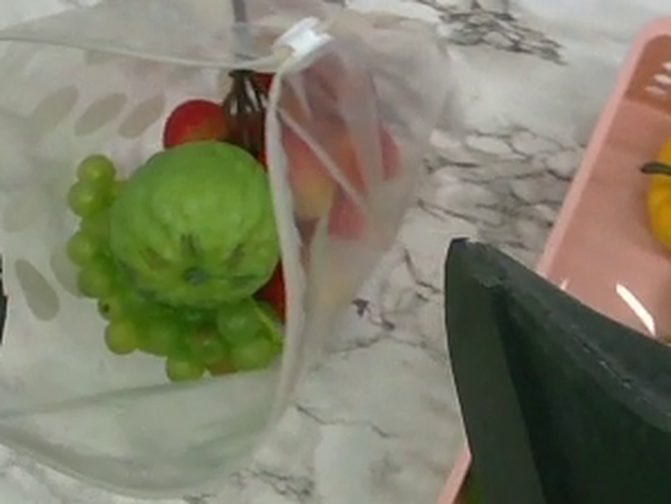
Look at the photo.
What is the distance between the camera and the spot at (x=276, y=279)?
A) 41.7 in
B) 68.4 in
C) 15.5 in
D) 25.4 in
C

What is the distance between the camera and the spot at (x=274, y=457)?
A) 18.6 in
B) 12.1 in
A

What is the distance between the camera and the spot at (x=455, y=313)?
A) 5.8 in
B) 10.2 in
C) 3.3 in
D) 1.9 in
A

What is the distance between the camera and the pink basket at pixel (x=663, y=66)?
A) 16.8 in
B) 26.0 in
A

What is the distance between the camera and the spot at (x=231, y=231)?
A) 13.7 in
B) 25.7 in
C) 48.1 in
A

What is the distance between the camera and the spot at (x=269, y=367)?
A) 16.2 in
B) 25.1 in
A

